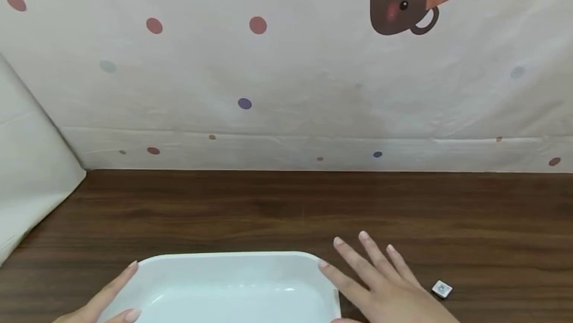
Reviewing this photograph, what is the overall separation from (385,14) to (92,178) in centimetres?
57.0

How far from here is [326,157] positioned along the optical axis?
1.972 ft

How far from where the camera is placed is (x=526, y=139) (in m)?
0.540

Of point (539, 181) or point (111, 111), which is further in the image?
point (539, 181)

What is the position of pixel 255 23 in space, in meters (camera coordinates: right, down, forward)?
(-0.035, -0.176, 0.394)

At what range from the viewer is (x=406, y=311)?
0.310 m

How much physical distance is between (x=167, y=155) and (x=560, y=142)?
67.5 centimetres

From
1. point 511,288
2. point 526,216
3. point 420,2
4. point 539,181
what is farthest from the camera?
point 539,181

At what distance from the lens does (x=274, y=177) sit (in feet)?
2.126

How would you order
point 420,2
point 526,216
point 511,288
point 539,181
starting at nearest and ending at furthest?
point 420,2 → point 511,288 → point 526,216 → point 539,181

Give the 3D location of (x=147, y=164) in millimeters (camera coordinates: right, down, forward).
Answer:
(-242, 4, 646)

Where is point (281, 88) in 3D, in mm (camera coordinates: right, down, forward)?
(-6, -113, 477)

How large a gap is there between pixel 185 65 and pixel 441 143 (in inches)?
15.95

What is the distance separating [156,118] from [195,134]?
2.43 inches

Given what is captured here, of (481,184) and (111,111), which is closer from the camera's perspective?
(111,111)

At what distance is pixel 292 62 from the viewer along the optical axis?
1.438 feet

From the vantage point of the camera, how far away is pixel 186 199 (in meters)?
0.603

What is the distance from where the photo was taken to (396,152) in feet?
1.884

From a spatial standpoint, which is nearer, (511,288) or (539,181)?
(511,288)

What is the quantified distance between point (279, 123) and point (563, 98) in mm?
436

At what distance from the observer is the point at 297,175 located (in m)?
0.651

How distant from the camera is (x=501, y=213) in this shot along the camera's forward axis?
538 millimetres

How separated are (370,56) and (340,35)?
0.167 ft
